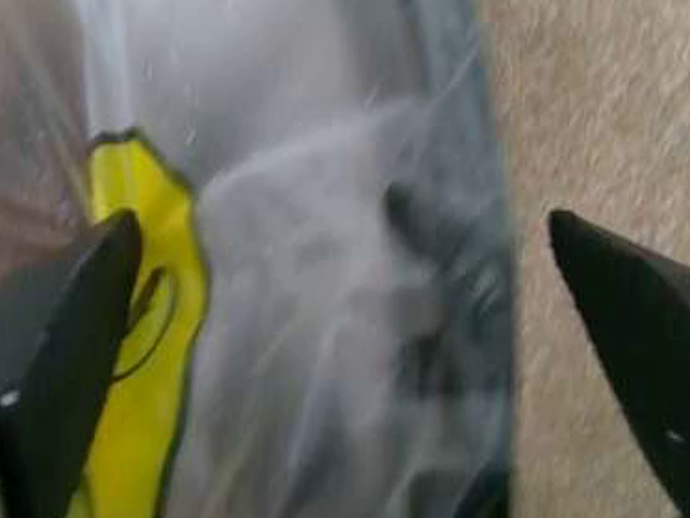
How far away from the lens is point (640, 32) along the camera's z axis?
32.7cm

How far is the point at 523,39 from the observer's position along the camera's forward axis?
33.4cm

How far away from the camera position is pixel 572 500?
31.2 cm

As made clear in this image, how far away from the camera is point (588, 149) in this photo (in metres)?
0.33

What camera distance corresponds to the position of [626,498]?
0.31m

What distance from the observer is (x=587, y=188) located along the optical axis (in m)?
0.32

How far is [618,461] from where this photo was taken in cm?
31.1

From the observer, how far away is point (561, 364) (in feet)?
1.04

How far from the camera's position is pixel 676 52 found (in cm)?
32.4

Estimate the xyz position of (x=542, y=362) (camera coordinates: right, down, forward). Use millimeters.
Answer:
(100, 39, 320)
